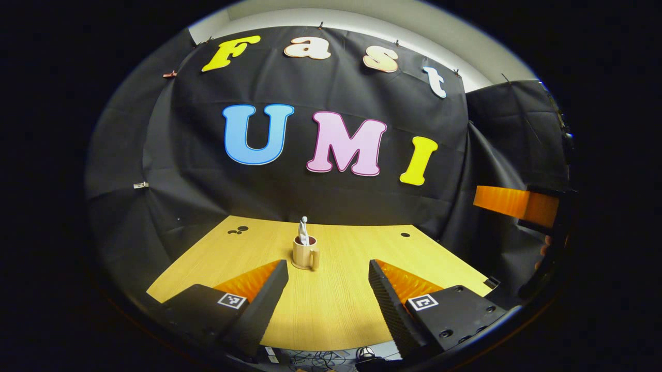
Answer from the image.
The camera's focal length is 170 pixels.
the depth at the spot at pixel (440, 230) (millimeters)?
Approx. 991 millimeters.

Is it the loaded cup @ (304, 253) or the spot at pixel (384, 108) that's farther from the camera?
The spot at pixel (384, 108).

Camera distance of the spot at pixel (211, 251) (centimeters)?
Approx. 45.5 centimeters.

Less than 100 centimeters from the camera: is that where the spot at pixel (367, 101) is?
Yes.

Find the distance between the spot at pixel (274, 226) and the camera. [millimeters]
Approx. 785 millimeters.

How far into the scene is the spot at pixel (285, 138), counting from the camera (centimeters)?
Approx. 68.1 centimeters.

